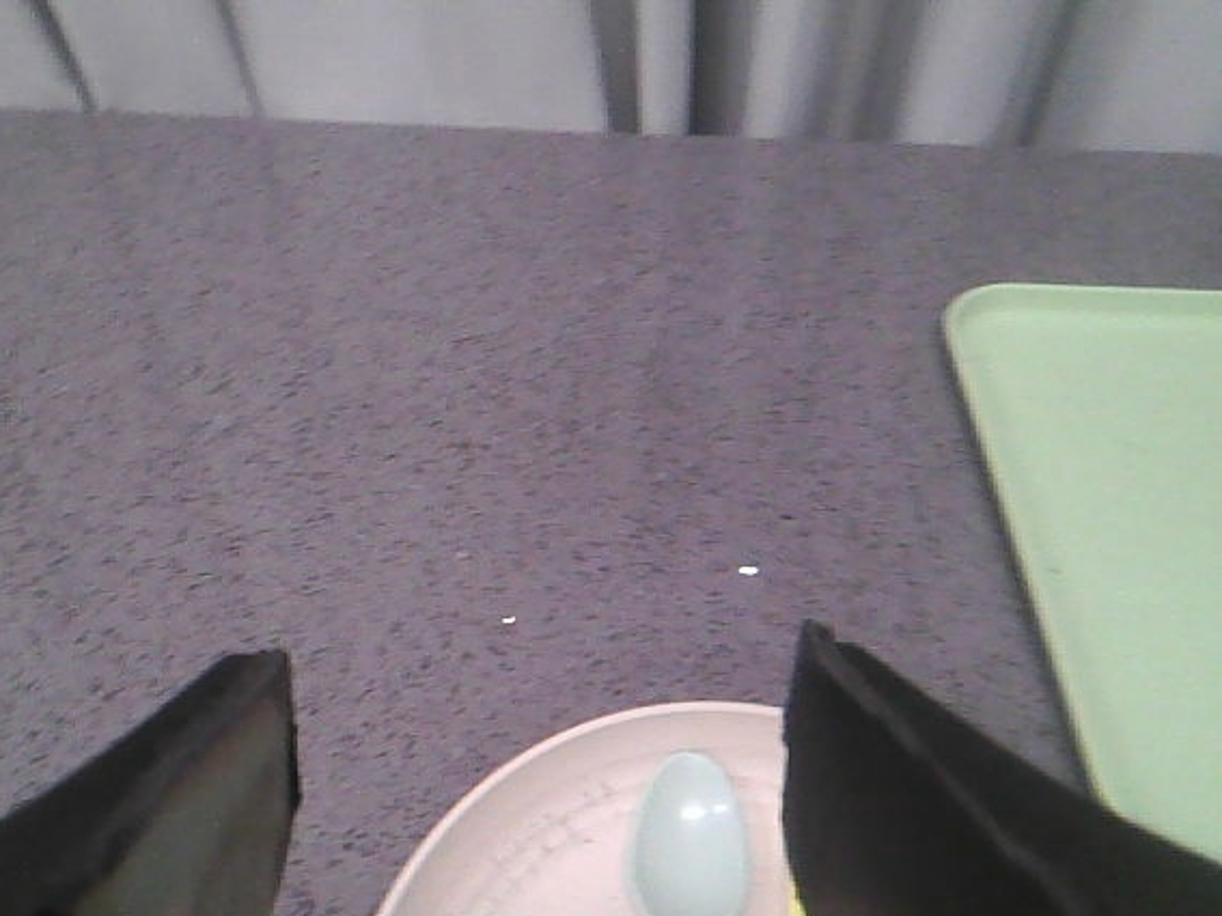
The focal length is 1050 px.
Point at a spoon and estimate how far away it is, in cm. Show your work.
Pixel: (690, 863)
Endpoints: (632, 892), (746, 892)
Size in pixels = 746 − 632 = 114 px
Actual size ≈ 3.1 cm
Distance = focal length × actual size ÷ size in pixels = 1050 × 3.1 ÷ 114 = 28.6 cm
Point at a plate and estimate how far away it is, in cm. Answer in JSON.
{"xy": [533, 904], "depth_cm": 29.6}
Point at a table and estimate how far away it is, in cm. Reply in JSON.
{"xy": [382, 386], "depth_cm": 43.6}
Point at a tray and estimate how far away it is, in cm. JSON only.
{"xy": [1117, 539], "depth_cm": 37.6}
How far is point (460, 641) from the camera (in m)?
0.352
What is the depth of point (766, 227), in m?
0.511
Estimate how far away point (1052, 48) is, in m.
0.553
